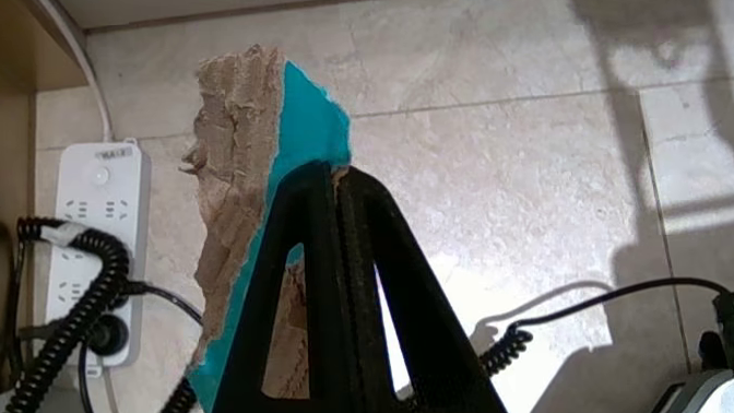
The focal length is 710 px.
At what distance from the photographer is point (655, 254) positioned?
72.8 cm

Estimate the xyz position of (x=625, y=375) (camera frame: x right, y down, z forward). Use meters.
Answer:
(0.236, 0.158, 0.701)

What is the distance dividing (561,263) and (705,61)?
0.840 ft

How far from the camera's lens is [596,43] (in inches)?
30.53

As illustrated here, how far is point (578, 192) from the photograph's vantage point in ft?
2.43

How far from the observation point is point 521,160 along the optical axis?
2.451 feet

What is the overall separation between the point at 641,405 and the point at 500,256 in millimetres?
185

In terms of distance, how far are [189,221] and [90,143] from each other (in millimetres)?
132

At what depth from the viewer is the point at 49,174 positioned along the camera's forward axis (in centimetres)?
73.7

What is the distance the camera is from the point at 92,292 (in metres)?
0.61

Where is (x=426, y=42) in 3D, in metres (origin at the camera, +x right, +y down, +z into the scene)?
(0.058, -0.174, 0.774)

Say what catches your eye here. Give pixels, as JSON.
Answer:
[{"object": "teal-sided cardboard scrap", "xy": [269, 143]}]

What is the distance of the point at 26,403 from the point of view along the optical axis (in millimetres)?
557

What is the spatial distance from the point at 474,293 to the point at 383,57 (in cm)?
26.4

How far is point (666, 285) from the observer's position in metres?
0.72
